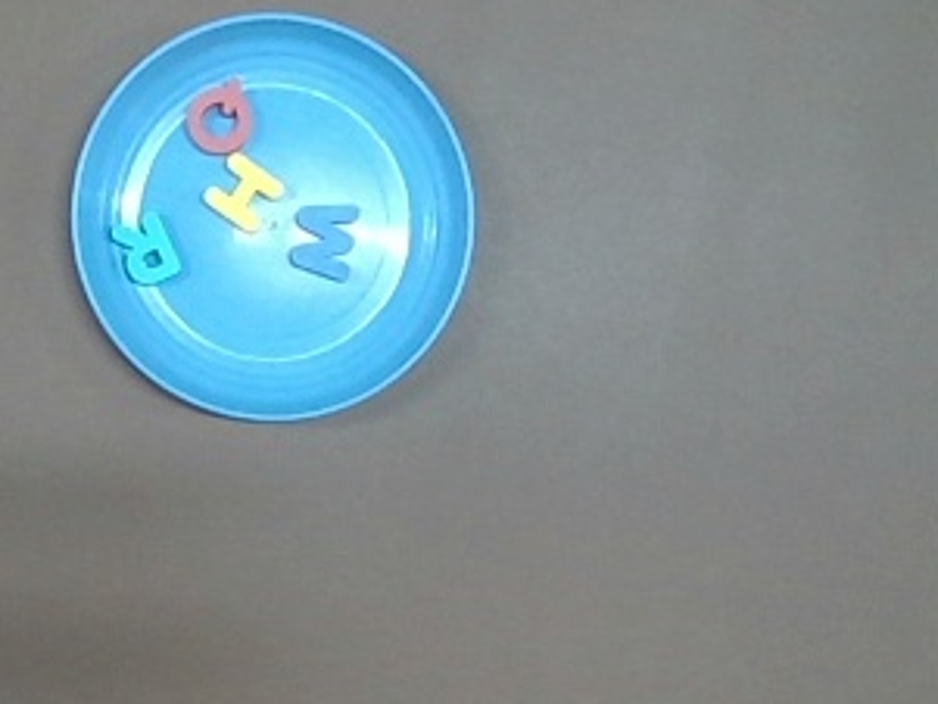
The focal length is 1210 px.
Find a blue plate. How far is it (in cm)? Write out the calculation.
Location: (241, 344)
Edge pixels: (255, 417), (289, 17)
Span in the image = √((289 - 255)² + (417 - 17)²) = 401 px
Physical span ≈ 19.6 cm
Distance = focal length × physical span / span in the image = 1210 × 19.6 / 401 = 59.1 cm
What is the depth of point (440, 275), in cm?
59.9
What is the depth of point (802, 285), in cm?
62.5
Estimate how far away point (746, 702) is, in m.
0.648
